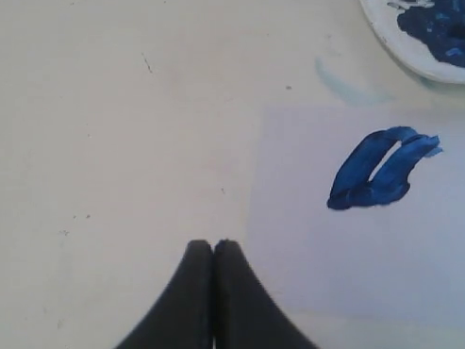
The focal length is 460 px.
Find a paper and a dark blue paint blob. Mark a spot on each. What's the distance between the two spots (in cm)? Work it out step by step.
Paper: at (423, 258), depth ≈ 34.9 cm
Dark blue paint blob: at (354, 190), depth ≈ 39.7 cm
Offset in the image plane ≈ 5.9 cm
Depth offset = 39.7 - 34.9 = 4.8 cm
Straight-line distance = sqrt(offset in the image plane^2 + depth offset^2) = sqrt(5.9^2 + 4.8^2) = 7.6 cm
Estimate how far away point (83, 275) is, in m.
0.374
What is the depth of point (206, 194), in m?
0.414
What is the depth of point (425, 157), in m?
0.411
